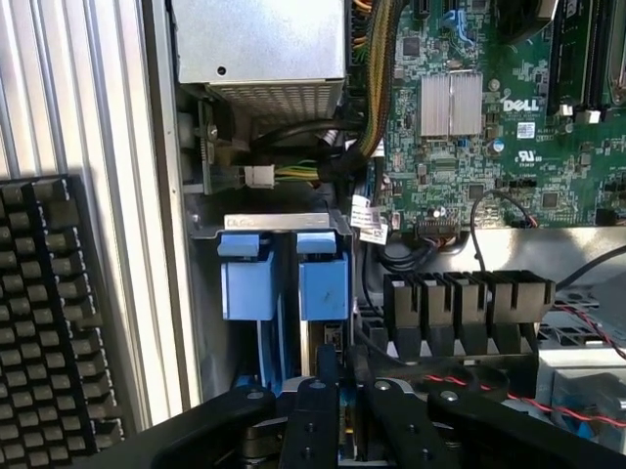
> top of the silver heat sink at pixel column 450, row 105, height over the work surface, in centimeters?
2.3 centimetres.
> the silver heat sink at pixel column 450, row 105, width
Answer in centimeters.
4.4 centimetres.
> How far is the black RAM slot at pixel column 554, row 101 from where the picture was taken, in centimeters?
27.8 centimetres.
